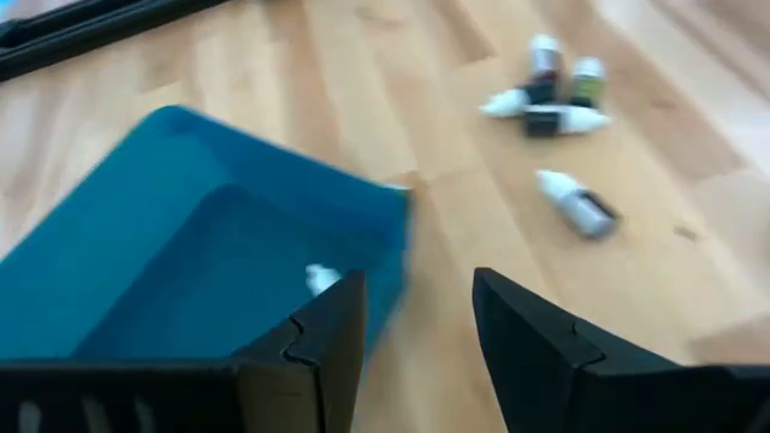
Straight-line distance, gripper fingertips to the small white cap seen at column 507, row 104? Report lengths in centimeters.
18.5
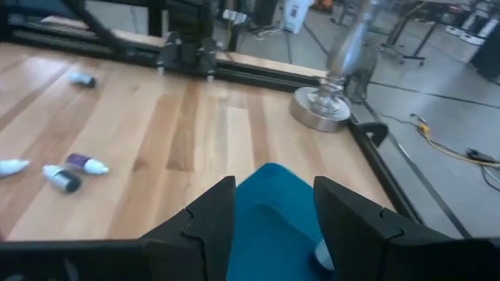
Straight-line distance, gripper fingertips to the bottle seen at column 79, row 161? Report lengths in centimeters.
30.2
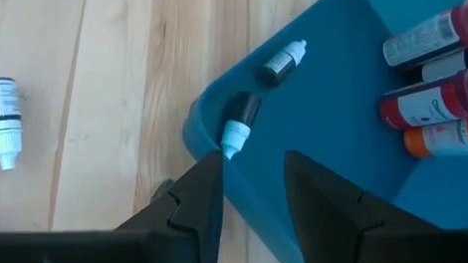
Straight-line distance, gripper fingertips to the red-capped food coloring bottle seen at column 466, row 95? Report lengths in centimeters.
19.6
